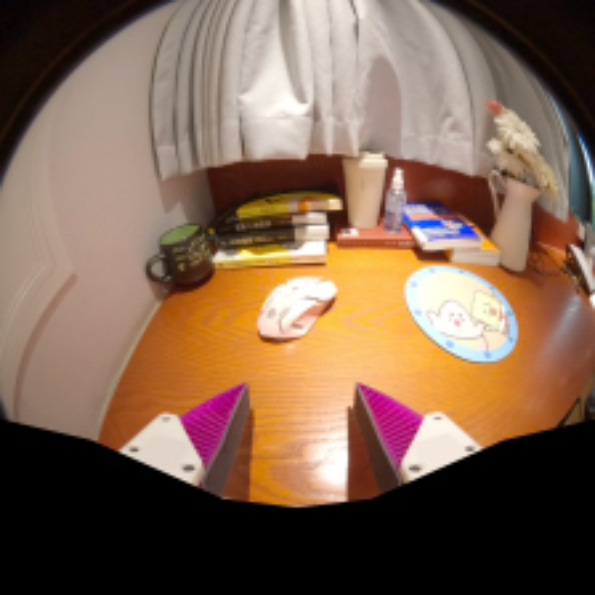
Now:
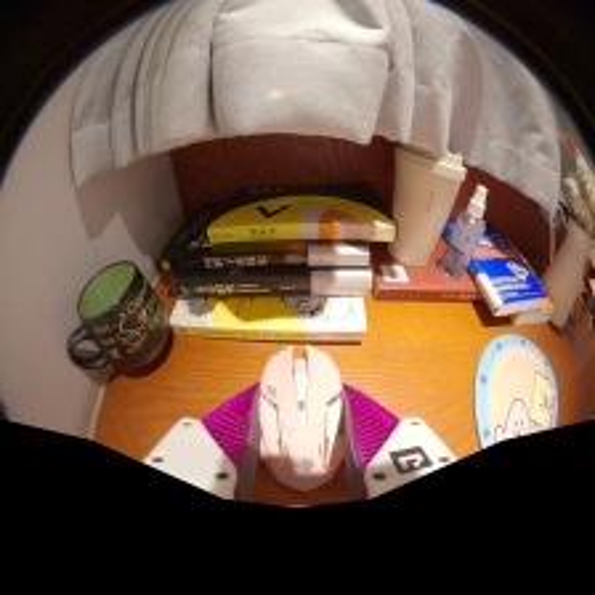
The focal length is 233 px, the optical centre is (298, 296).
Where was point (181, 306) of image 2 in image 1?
[220, 253]
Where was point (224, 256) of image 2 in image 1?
[247, 222]
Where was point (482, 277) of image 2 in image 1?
[414, 229]
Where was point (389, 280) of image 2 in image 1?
[345, 235]
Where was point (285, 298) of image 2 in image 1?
[281, 244]
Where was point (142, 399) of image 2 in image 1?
[190, 301]
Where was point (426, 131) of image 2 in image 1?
[343, 145]
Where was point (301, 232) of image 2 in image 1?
[288, 208]
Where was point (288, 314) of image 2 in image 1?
[282, 250]
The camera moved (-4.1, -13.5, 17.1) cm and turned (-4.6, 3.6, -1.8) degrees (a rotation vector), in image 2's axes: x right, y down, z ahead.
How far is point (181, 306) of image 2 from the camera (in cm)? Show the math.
In image 1: (220, 253)
Lens distortion: too large to triangulate
Estimated depth ≈ 24.7 cm
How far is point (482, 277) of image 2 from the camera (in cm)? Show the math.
In image 1: (414, 229)
Lens distortion: too large to triangulate
Estimated depth ≈ 24.5 cm
